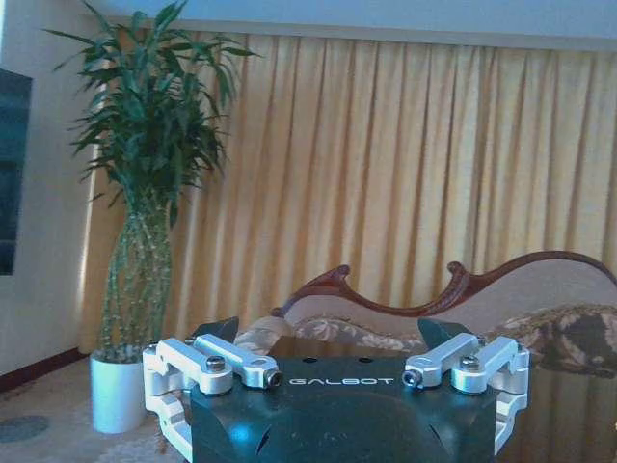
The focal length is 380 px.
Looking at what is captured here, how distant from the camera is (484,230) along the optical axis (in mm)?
2399

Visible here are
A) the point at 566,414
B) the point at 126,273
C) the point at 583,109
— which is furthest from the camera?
the point at 583,109

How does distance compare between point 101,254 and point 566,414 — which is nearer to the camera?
point 566,414

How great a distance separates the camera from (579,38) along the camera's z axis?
7.193ft

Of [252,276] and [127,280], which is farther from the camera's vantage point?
[252,276]

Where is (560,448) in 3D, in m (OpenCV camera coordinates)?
(0.287, 0.243, 0.432)

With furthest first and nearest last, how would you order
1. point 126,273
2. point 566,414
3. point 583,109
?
1. point 583,109
2. point 126,273
3. point 566,414

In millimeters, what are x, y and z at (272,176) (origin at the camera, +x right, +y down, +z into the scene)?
(-254, -402, 2541)

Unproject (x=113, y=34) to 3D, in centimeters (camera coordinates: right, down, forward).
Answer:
(-96.4, -98.7, 184.1)

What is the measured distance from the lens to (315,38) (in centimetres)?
252.6

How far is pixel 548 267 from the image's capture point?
71.88 inches

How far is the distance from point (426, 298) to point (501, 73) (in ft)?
4.997

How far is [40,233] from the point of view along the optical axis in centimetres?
224.8

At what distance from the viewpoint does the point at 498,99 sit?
7.933 feet

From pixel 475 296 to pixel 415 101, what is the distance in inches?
51.85

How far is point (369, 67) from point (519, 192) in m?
1.263

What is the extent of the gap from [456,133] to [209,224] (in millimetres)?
1717

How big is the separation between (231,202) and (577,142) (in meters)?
2.255

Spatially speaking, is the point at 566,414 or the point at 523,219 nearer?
the point at 566,414

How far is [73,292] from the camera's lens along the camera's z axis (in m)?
2.572

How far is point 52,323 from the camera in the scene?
2.404m

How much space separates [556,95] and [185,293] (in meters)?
2.729

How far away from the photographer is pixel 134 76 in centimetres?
180.9
